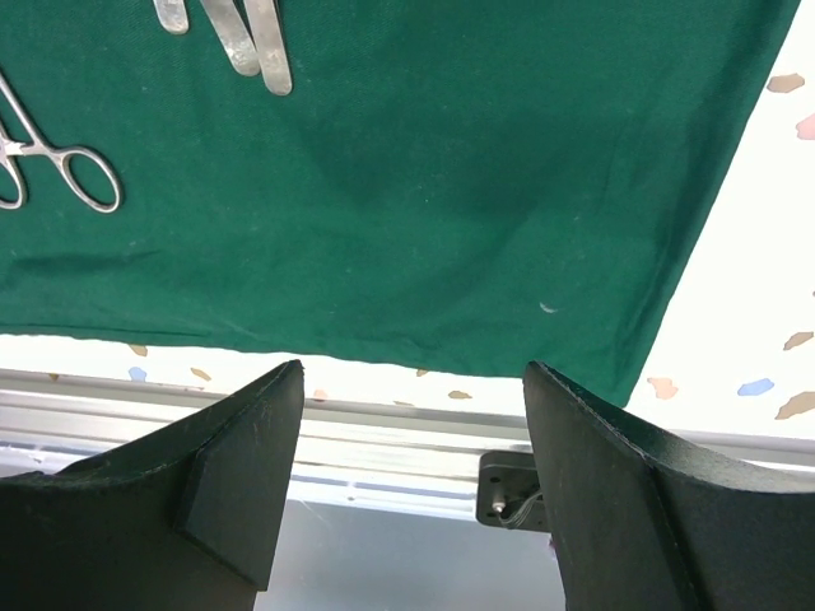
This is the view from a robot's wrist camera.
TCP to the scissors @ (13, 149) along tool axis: 10.0 centimeters
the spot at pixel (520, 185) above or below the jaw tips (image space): above
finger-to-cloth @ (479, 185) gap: 7.9 centimeters
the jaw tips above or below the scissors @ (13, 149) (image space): below
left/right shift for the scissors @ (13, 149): 16.5 centimeters to the left
